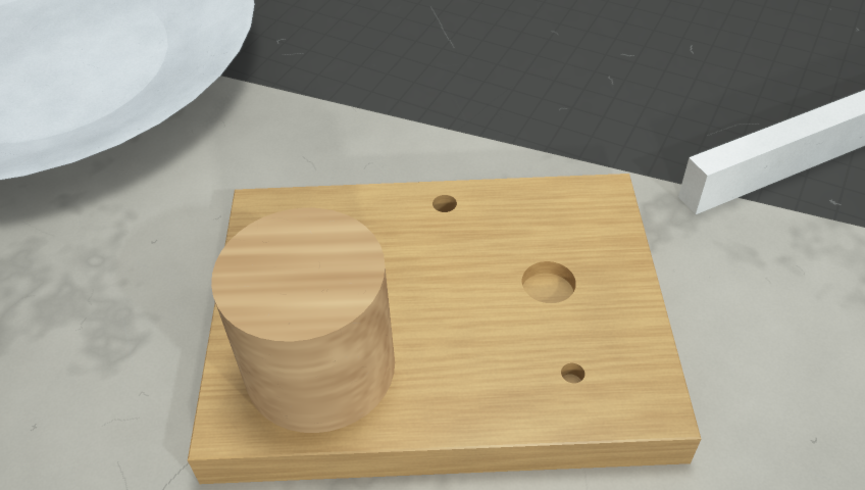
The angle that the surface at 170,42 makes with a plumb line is 71 deg.
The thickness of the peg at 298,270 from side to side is 1.8in.
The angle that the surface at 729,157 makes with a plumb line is 90 deg.
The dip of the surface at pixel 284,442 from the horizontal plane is 0 deg.
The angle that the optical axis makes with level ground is 49 deg.
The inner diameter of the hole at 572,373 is 0.3in.
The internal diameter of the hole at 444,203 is 0.3in.
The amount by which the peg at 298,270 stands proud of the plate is 1.8in.
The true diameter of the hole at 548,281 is 0.7in.
